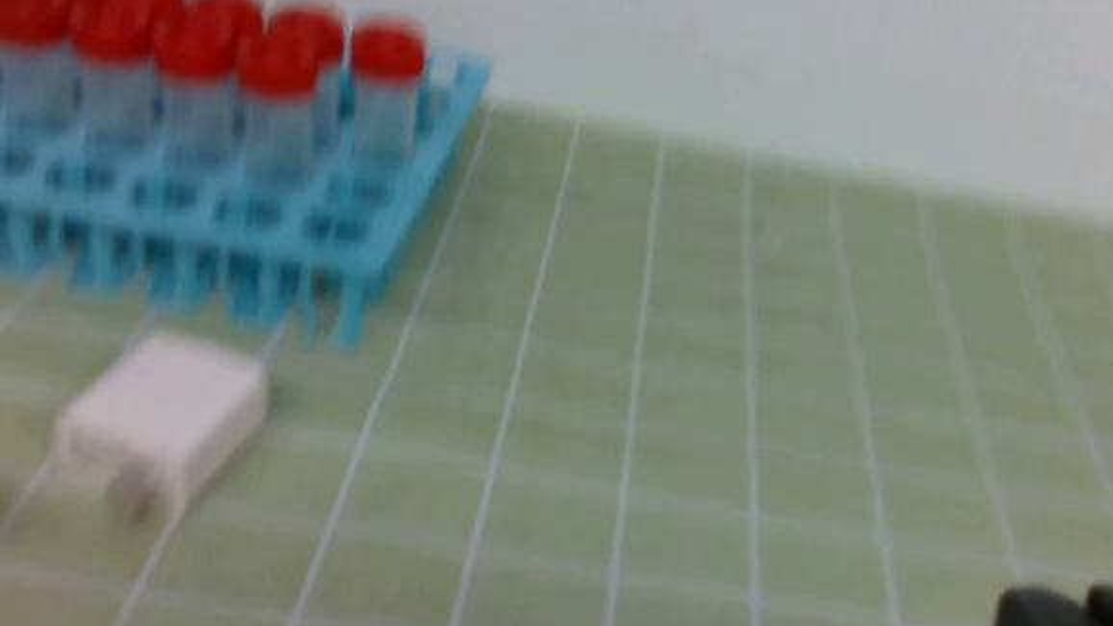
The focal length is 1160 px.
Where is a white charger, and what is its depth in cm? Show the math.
Location: (168, 413)
Opposite edges: (94, 492), (223, 349)
Apparent size = √((223 − 94)² + (492 − 349)²) = 193 px
Physical size ≈ 6.1 cm
Distance from the camera = focal length × physical size / apparent size = 1160 × 6.1 / 193 = 36.7 cm
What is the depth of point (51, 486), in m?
0.38
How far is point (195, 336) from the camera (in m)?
0.45
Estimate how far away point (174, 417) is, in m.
0.37
